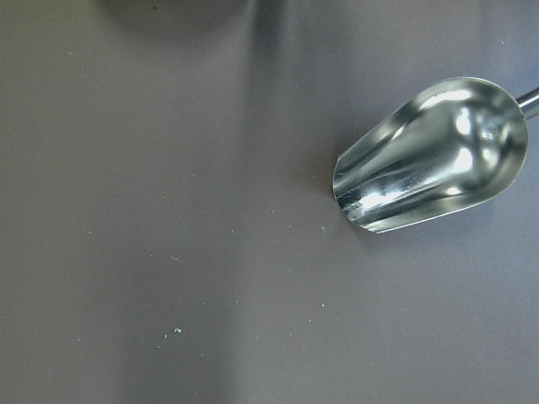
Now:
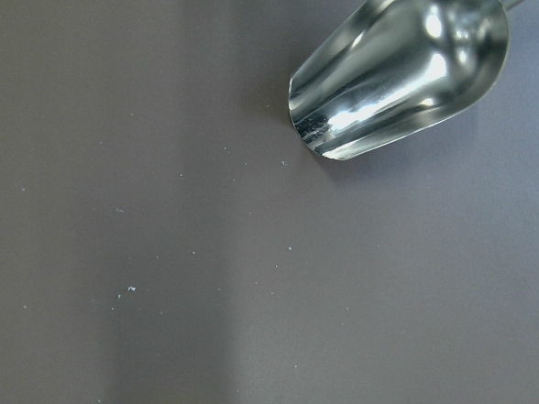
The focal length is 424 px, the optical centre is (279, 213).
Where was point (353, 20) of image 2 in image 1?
[396, 115]
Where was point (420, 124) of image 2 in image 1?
[447, 208]
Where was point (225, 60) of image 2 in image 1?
[280, 136]
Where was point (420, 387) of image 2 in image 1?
out of view
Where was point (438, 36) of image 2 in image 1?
[467, 134]
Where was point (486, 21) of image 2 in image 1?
[508, 125]
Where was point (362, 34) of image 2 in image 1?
[403, 127]
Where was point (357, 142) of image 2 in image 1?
[390, 219]
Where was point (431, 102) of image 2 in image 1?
[457, 190]
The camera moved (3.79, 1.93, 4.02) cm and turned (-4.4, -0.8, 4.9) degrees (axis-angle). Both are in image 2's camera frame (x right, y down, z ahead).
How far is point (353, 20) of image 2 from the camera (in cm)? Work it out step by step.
In image 1: (396, 115)
Lens distortion: small
Corrected for the turn = (396, 115) rotated by (4.4, 0.8, -4.9) degrees = (395, 69)
Disparity in y = 69 - 20 = 49 px
Pixels from centre = 69 - 213 = -144 px
Depth = (focal length × move down - pixels from centre × move ahead) / disparity = (424 × 1.93 - (-144) × 4.02) / 49 = (818.32 - (-578.88)) / 49 = 1397.2 / 49 = 28.5 cm
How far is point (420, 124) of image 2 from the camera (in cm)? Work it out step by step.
In image 1: (447, 208)
Lens distortion: small
Corrected for the turn = (447, 208) rotated by (4.4, 0.8, -4.9) degrees = (452, 160)
Disparity in y = 160 - 124 = 36 px
Pixels from centre = 160 - 213 = -53 px
Depth = (focal length × move down - pixels from centre × move ahead) / disparity = (424 × 1.93 - (-53) × 4.02) / 36 = (818.32 - (-213.06)) / 36 = 1031.38 / 36 = 28.6 cm
